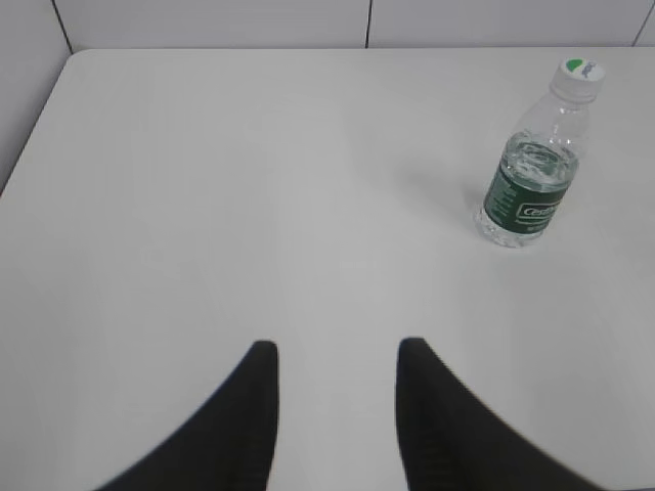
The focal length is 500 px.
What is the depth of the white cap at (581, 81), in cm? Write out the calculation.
Physical size ~ 3.2 cm
Endpoints: (556, 73), (599, 87)
Size in pixels = sqrt((599 - 556)**2 + (87 - 73)**2) = 45 px
Distance from the camera = focal length * physical size / size in pixels = 500 * 3.2 / 45 = 35.6 cm
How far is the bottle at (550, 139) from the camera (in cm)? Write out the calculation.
Physical size ~ 16.8 cm
Endpoints: (498, 244), (589, 62)
Size in pixels = sqrt((589 - 498)**2 + (244 - 62)**2) = 203 px
Distance from the camera = focal length * physical size / size in pixels = 500 * 16.8 / 203 = 41.4 cm
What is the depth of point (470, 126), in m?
0.59
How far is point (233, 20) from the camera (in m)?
0.69
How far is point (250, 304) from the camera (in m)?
0.43
